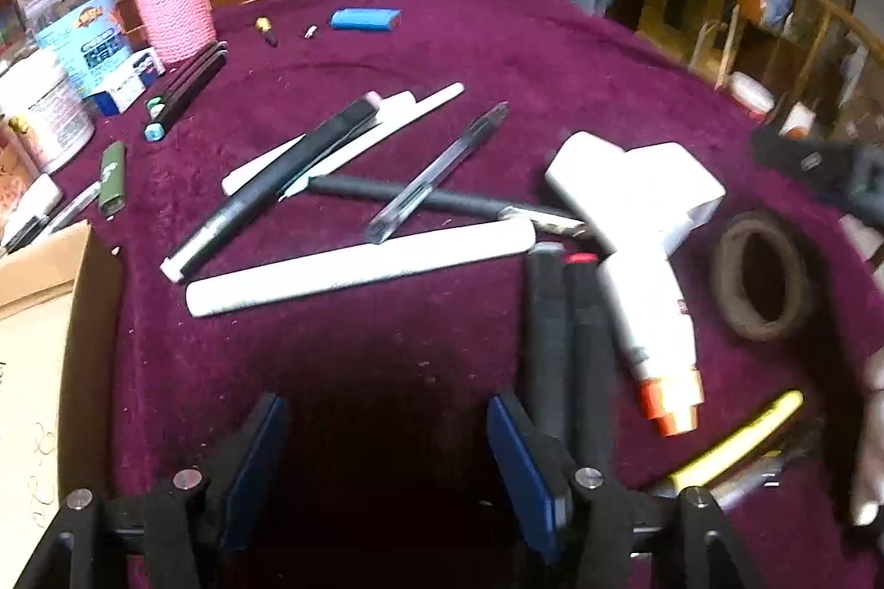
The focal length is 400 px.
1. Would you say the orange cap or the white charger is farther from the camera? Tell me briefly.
The white charger, by depth.
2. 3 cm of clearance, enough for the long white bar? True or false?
true
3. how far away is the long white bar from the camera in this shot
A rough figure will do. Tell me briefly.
Maybe 15 cm.
